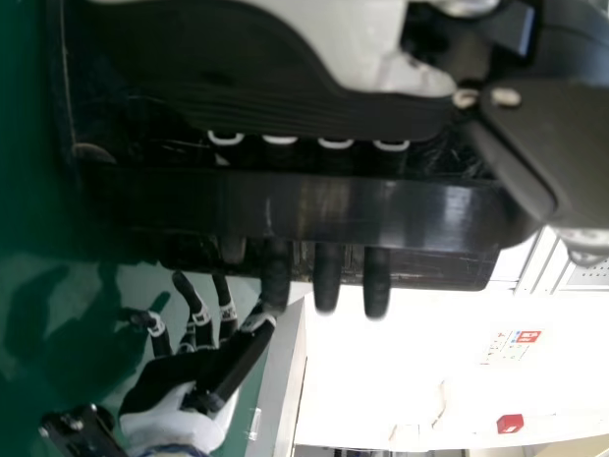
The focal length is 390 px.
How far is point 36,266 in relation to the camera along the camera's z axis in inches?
5.96

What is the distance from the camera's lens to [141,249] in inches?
9.45

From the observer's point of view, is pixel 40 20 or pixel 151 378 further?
pixel 151 378

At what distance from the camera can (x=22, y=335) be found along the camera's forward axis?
0.473 feet

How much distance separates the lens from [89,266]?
19.0 cm

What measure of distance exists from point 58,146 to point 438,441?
118.6cm

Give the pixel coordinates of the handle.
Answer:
[380, 212]

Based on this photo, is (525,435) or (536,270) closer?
(536,270)

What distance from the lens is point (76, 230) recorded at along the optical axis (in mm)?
177

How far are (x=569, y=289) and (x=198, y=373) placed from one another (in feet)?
2.407

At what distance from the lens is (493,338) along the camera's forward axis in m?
0.779

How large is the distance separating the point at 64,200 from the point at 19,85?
59mm

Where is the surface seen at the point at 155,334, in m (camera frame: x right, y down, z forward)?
(-0.099, 0.071, 0.243)

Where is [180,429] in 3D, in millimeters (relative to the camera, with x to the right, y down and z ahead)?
(-59, 95, 164)

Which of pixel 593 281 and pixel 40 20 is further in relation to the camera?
pixel 593 281

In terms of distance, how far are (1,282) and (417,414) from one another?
1075 millimetres

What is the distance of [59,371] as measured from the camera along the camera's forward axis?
169mm

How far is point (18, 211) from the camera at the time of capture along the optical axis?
0.452 ft
